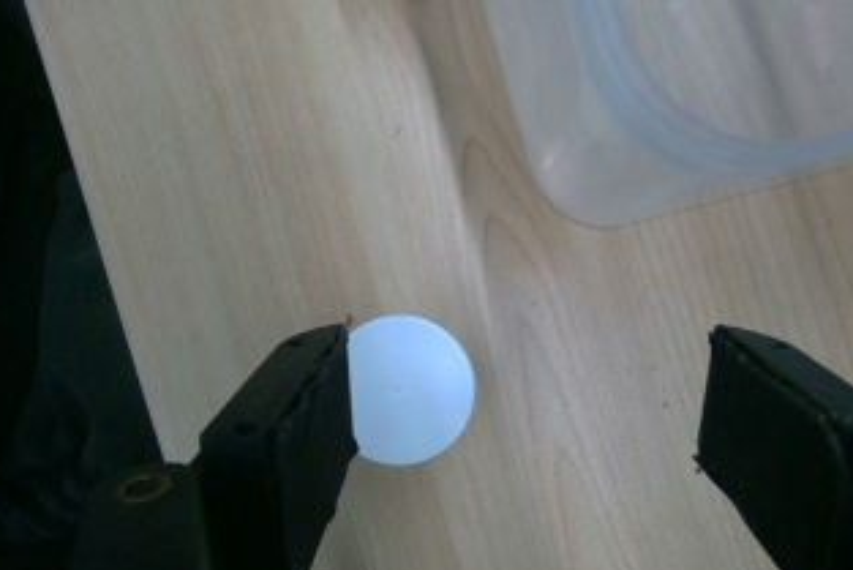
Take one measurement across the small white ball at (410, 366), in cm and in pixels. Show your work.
True size ≈ 3.9 cm
Opposite edges: (408, 314), (416, 461)
Size in the image = √((416 − 408)² + (461 − 314)²) = 147 px
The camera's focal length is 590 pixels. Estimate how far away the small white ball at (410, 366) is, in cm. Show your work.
Depth = focal length × true size / size in the image = 590 × 3.9 / 147 = 15.7 cm
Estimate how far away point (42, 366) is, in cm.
27.3
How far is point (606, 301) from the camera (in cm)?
21.6
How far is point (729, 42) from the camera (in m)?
0.221
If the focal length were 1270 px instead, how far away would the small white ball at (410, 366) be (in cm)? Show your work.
Depth = focal length × true size / size in the image = 1270 × 3.9 / 147 = 33.7 cm
